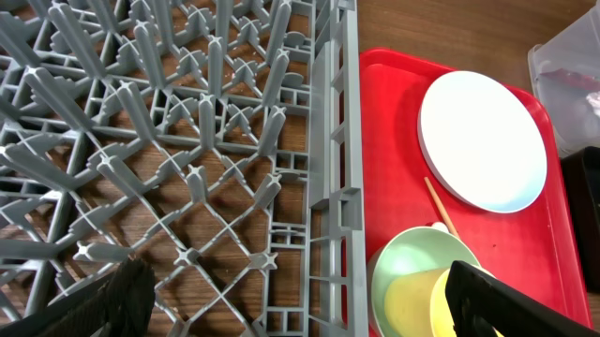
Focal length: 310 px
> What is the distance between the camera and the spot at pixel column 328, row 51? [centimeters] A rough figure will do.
29 cm
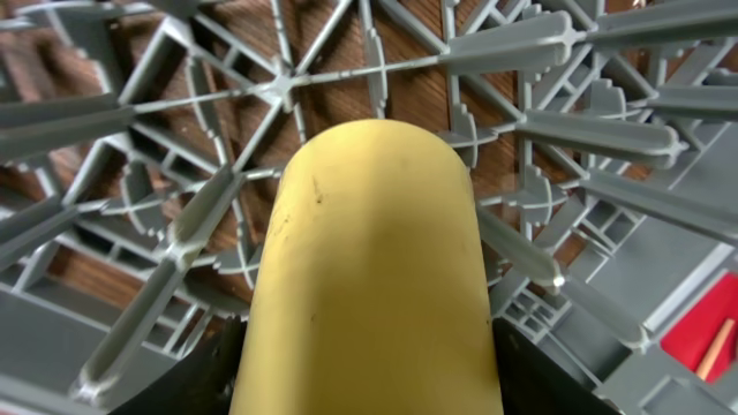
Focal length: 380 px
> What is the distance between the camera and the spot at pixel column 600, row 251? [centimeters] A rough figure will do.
22 cm
